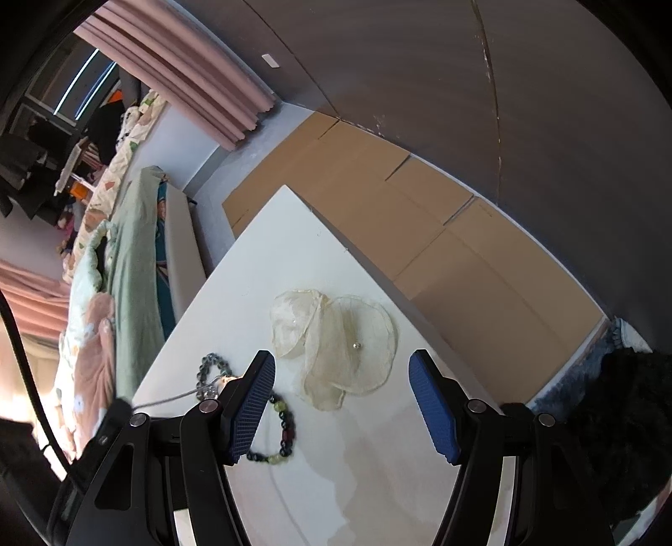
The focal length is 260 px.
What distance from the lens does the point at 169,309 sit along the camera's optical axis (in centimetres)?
60.3

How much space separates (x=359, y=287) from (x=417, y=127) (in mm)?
603

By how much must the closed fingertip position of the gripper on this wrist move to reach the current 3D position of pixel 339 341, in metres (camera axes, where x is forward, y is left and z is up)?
(0.019, 0.002, 0.007)

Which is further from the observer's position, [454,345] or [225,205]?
[225,205]

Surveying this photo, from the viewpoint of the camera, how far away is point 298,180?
0.924 m

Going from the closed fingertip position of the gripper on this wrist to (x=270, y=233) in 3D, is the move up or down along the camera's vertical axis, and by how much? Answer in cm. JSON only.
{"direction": "up", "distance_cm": 8.7}

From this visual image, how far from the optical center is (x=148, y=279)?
0.586 metres

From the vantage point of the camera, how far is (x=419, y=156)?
2.254 ft

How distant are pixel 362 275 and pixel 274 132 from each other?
1.349 meters

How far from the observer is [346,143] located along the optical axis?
0.860 metres

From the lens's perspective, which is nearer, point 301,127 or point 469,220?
point 469,220

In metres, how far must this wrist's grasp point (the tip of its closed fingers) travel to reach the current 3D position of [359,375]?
0.024

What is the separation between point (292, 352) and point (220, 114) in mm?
1429

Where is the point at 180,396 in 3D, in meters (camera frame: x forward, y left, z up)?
(0.237, 0.182, -0.122)

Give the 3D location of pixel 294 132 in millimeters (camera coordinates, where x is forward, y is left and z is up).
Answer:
(1068, 219, 755)

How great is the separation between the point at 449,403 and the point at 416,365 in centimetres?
2.9

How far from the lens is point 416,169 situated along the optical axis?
684mm

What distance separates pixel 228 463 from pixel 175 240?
1023 millimetres

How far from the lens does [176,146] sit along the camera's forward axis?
3.711ft

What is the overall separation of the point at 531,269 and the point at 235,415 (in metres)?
0.616

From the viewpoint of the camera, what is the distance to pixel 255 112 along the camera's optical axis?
118.5 centimetres

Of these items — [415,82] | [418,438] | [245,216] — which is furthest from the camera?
[245,216]

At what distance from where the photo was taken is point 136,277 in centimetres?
54.7

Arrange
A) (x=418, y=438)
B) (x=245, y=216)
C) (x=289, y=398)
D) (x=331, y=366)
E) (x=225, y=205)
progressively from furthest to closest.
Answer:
(x=225, y=205) → (x=245, y=216) → (x=289, y=398) → (x=331, y=366) → (x=418, y=438)

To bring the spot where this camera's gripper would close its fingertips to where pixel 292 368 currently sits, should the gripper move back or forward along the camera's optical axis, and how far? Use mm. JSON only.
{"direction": "forward", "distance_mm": 45}

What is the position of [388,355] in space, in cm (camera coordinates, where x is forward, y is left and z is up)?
(14.1, -2.8, -3.7)

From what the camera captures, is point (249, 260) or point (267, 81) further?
point (267, 81)
